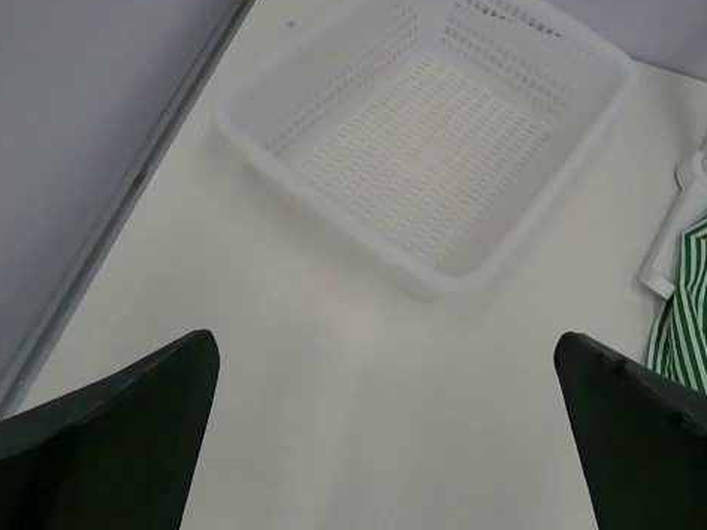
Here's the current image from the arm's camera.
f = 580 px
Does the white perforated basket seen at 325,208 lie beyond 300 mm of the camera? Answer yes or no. yes
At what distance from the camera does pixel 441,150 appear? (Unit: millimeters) 601 mm
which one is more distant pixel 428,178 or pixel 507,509 pixel 428,178
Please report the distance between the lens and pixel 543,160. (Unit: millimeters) 603 mm
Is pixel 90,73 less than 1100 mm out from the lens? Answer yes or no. yes
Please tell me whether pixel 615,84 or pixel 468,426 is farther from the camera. pixel 615,84
